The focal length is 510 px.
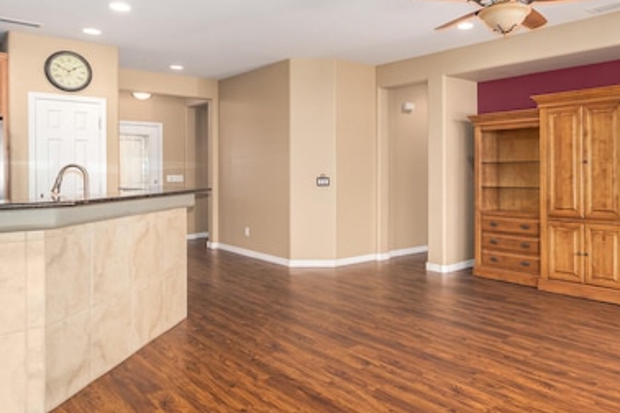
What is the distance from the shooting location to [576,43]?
454cm

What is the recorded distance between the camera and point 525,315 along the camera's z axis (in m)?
4.36

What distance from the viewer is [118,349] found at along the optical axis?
365cm

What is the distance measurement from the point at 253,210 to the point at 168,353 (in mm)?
3987

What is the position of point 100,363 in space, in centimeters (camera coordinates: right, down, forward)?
(-126, 95, 347)

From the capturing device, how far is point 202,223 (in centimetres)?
994

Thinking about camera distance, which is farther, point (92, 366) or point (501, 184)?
point (501, 184)

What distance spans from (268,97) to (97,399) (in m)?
4.84

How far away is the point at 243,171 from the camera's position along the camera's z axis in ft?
25.8

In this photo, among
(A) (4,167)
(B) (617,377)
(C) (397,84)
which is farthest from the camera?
(C) (397,84)

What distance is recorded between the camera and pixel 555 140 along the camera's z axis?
501 cm

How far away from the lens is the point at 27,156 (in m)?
5.91

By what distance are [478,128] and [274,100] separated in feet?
9.23

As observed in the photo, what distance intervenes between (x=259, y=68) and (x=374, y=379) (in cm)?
527

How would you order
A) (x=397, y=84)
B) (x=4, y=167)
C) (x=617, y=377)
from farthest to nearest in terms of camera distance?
(x=397, y=84)
(x=4, y=167)
(x=617, y=377)

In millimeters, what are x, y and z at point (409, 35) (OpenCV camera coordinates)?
(1093, -1885, 5305)

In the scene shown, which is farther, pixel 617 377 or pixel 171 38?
pixel 171 38

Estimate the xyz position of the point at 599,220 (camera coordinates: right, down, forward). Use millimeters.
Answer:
(2876, 144, 4691)

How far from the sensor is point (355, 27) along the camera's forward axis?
5058 millimetres

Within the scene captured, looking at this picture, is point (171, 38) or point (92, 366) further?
point (171, 38)

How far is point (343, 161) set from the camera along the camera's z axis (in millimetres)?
6826

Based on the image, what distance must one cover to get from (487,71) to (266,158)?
10.8 feet

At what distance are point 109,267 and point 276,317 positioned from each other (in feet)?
5.26
